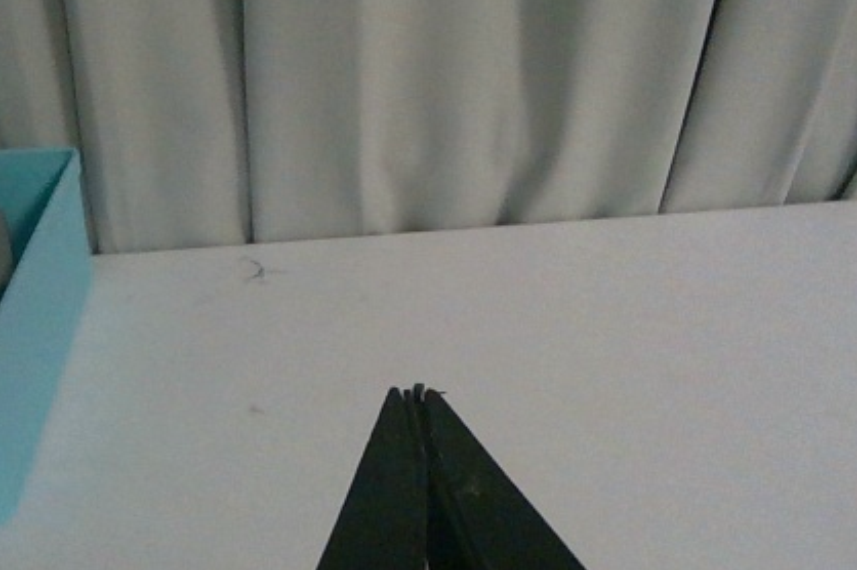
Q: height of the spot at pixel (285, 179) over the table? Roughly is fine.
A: Approx. 6 cm
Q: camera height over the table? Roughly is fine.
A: Approx. 36 cm
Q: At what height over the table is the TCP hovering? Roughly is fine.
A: Approx. 29 cm
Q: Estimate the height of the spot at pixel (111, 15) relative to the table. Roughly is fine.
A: Approx. 19 cm
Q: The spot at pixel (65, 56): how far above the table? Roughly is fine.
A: Approx. 16 cm
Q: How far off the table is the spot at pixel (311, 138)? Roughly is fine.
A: Approx. 9 cm
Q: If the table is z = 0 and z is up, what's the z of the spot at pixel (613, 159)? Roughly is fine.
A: Approx. 5 cm
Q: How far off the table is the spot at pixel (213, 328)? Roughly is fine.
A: Approx. 0 cm
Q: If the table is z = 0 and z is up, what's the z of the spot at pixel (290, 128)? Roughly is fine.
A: Approx. 10 cm
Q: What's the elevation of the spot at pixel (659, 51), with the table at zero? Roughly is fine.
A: Approx. 15 cm
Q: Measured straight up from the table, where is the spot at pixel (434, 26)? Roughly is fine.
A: Approx. 17 cm
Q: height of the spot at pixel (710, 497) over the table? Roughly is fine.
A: Approx. 0 cm
